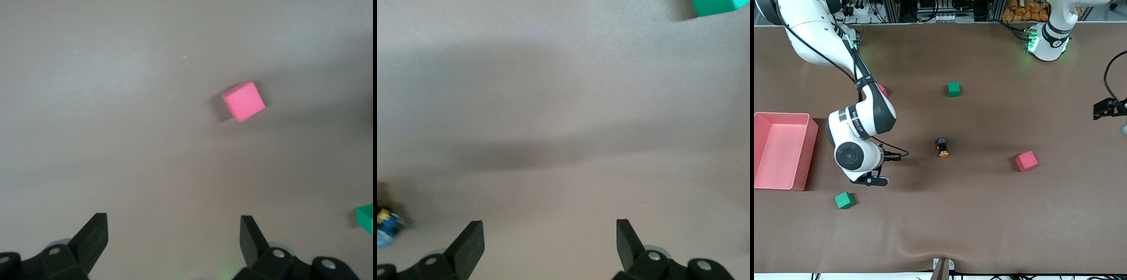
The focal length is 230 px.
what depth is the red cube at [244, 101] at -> Approximately 17.6 in.
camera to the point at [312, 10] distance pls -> Approximately 17.9 in.
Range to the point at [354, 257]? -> Approximately 24.7 in.
